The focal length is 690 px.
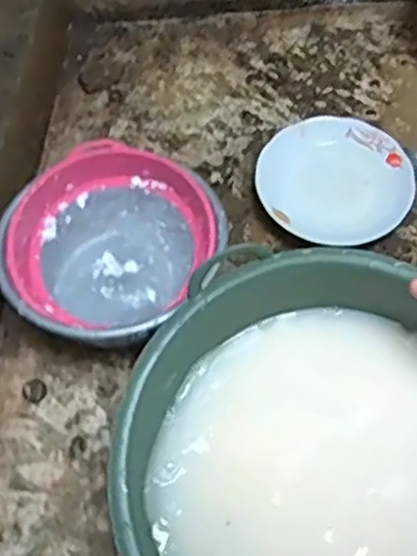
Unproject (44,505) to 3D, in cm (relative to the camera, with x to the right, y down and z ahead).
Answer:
(-15.6, 21.7, 72.1)

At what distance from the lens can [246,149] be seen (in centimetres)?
91.7

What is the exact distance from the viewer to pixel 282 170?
2.788 feet

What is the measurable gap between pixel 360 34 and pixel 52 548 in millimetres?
785

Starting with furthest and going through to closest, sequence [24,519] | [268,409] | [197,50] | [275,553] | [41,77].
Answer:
[197,50]
[41,77]
[24,519]
[268,409]
[275,553]

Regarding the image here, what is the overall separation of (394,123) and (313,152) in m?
0.147

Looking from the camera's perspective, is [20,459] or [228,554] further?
[20,459]

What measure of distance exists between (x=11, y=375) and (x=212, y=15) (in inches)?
24.16

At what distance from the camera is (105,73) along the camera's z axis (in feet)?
3.205

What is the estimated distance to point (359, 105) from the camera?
943mm

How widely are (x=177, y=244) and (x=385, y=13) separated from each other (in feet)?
1.728

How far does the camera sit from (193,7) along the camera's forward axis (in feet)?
3.427

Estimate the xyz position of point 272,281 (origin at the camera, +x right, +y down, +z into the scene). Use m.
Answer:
(0.060, 0.003, 0.642)

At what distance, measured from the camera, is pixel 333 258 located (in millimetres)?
624

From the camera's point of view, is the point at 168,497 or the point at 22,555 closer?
the point at 168,497

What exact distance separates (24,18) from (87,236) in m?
0.321

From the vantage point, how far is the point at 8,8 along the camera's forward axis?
0.904 meters

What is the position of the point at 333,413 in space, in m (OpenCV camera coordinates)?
(0.115, 0.123, 0.641)

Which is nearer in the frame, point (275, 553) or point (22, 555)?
point (275, 553)

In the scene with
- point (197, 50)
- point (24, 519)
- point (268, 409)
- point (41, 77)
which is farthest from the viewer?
point (197, 50)

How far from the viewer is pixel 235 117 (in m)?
0.948

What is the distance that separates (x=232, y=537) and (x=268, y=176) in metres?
0.421

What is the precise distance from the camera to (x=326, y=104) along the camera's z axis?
0.947 metres
